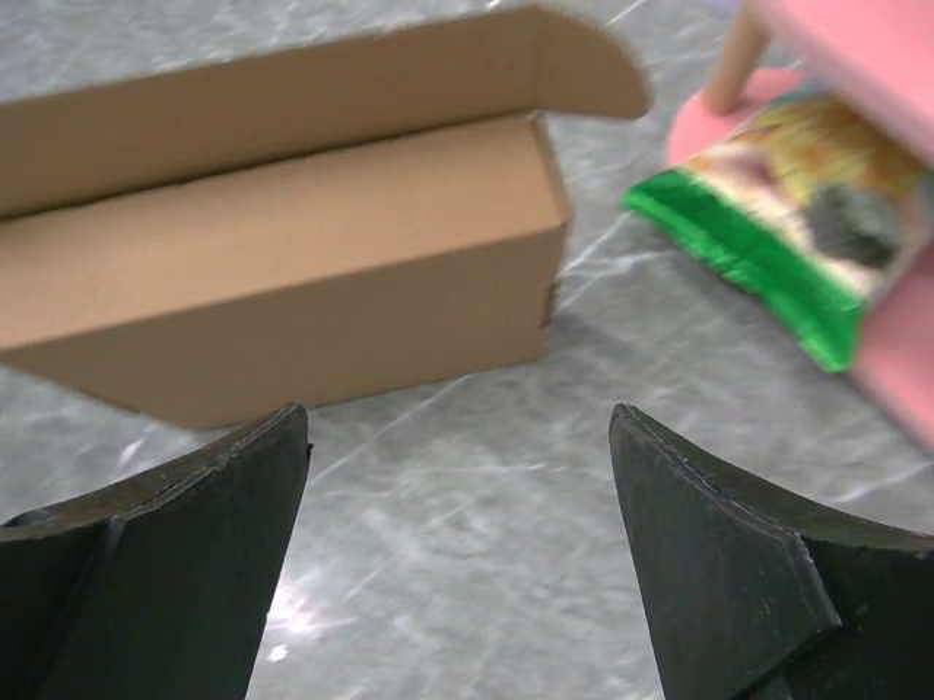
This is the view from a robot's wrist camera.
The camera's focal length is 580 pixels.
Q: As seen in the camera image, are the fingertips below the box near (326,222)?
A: Yes.
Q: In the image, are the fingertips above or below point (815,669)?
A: Above.
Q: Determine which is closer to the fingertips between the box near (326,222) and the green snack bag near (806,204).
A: The box.
